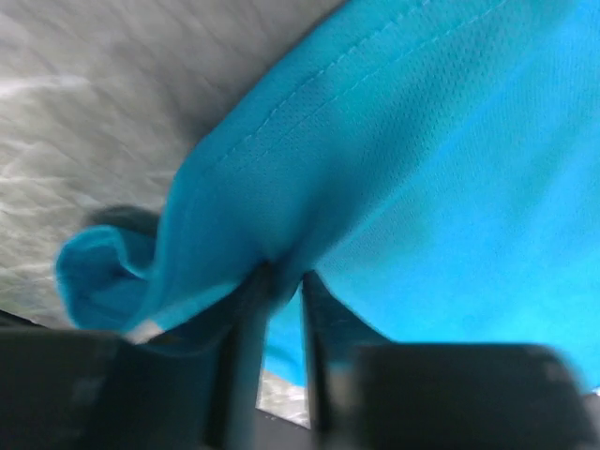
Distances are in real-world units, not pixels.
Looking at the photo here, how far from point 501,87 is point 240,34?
2.76 inches

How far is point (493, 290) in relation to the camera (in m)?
0.188

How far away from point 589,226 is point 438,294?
70mm

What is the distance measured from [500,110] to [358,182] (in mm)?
45

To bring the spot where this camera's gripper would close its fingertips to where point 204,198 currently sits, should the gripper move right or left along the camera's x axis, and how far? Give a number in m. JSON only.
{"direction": "left", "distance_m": 0.022}

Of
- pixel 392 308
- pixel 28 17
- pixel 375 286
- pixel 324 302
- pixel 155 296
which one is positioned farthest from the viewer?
pixel 392 308

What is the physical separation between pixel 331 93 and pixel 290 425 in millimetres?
353

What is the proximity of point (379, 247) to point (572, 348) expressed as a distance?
0.232 m

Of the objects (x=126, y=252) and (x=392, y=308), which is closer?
(x=126, y=252)

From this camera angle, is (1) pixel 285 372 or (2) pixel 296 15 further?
(1) pixel 285 372

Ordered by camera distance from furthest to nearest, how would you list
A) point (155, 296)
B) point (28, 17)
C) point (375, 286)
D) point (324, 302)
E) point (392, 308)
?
point (392, 308) > point (375, 286) > point (155, 296) > point (324, 302) > point (28, 17)

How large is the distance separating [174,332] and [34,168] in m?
0.063

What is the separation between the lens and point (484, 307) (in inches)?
7.98

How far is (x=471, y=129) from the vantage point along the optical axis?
0.353 feet

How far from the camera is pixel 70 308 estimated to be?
12.8 centimetres

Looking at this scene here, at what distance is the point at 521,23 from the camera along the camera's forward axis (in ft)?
0.279

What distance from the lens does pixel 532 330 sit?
23.7cm

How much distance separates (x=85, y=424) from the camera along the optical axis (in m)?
0.030

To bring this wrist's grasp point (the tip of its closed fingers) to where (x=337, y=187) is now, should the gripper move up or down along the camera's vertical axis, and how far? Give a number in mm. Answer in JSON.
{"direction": "up", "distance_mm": 30}

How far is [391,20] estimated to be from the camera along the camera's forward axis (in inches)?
3.16

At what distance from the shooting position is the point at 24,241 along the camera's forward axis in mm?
119

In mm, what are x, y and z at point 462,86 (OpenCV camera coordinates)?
(43, -37, 95)

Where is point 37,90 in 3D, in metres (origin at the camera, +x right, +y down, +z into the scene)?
(-0.060, -0.031, 0.083)

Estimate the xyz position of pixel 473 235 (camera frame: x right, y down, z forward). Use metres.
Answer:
(0.071, 0.003, 0.149)

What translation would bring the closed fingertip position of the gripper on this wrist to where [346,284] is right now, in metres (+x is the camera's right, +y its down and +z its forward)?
(0.027, 0.008, 0.015)

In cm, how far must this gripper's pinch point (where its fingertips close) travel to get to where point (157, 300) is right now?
4.9

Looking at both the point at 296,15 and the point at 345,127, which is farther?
the point at 345,127
